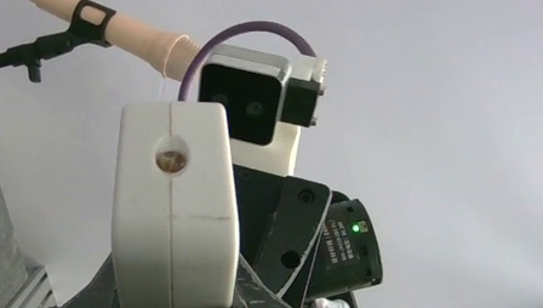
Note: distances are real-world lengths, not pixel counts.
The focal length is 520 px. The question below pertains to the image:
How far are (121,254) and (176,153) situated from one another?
0.019 meters

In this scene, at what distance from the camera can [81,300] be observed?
92mm

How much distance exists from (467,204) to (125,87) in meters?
0.579

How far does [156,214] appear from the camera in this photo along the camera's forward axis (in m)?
0.078

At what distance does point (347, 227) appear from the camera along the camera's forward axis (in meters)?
0.327

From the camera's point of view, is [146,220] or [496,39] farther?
[496,39]

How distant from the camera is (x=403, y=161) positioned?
0.872 metres

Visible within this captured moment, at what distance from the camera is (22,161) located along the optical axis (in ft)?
2.513

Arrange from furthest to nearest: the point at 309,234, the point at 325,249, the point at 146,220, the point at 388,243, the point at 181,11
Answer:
1. the point at 388,243
2. the point at 181,11
3. the point at 325,249
4. the point at 309,234
5. the point at 146,220

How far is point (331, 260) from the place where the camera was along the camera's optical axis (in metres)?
0.319

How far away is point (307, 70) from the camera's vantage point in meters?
0.265

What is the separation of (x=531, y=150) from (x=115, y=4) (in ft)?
2.266

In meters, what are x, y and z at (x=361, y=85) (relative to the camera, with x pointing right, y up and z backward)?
(0.134, 0.104, -0.844)

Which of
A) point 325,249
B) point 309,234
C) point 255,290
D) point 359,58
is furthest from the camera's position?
point 359,58

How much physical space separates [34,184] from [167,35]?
392 millimetres

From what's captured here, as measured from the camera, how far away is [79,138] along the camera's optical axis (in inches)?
30.94

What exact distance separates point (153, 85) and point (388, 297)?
525 mm

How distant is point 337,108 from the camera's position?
33.19 inches

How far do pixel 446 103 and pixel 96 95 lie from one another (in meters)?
0.544

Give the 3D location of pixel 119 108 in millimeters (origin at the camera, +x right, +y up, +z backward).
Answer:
(-237, 71, -790)

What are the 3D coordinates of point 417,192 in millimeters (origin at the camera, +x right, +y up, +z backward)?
(229, -63, -884)

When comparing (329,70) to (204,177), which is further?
(329,70)

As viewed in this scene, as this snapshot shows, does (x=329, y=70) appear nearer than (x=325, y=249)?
No
